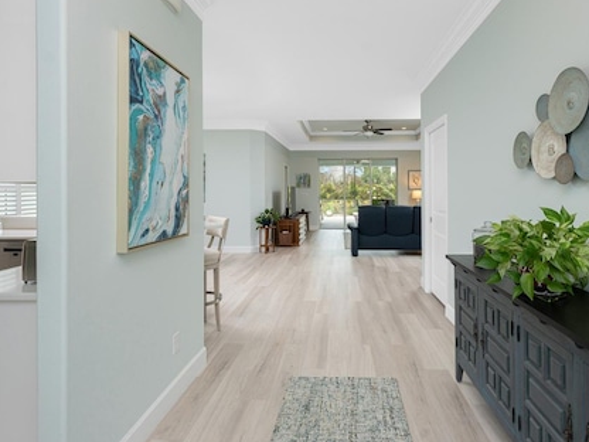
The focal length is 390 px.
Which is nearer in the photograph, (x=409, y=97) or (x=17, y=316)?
(x=17, y=316)

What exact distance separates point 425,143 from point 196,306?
3.28 metres

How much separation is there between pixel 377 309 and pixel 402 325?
0.53 meters

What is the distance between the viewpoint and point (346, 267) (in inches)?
260

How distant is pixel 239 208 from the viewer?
820 cm

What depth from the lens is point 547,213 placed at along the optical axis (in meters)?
1.52

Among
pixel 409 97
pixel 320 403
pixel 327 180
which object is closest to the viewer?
pixel 320 403

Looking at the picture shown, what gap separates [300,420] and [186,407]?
70cm

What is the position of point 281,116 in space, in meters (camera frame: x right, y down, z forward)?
(-0.23, -2.02, 7.48)

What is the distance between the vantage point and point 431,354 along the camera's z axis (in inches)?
119

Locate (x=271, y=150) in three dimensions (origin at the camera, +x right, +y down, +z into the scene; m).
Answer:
(-0.51, -1.65, 9.09)

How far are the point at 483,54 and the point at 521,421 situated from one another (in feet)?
8.03

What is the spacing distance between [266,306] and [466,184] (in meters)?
2.46

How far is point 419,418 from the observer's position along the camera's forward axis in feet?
7.29

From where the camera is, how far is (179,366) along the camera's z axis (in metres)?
2.58

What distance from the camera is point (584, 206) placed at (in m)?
1.70

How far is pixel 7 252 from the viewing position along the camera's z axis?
3586mm

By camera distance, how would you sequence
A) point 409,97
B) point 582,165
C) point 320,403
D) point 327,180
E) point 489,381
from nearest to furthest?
point 582,165 → point 489,381 → point 320,403 → point 409,97 → point 327,180

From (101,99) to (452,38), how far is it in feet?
9.76

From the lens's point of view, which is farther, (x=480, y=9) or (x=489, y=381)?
(x=480, y=9)

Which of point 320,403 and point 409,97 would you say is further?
point 409,97

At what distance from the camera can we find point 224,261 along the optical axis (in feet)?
23.8

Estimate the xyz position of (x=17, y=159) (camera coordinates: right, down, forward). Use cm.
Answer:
(-117, -27, 177)
